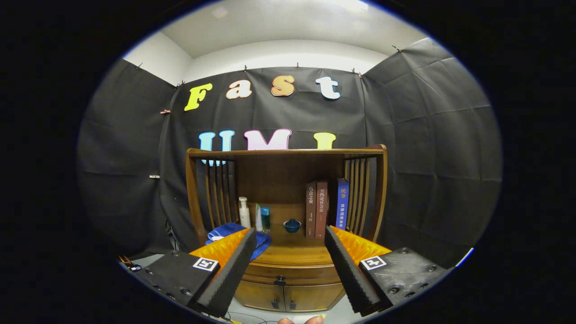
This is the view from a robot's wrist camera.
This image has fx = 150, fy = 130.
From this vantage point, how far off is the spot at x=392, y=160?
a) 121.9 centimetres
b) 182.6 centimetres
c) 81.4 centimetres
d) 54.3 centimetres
c) 81.4 centimetres

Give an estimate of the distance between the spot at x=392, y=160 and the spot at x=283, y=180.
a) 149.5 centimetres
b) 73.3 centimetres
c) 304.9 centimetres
b) 73.3 centimetres

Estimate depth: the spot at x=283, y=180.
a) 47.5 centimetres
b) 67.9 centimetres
b) 67.9 centimetres

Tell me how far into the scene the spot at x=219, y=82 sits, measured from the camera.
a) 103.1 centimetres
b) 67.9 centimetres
a) 103.1 centimetres

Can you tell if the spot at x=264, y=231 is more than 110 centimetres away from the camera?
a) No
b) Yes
a) No

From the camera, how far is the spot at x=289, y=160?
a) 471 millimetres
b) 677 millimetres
b) 677 millimetres

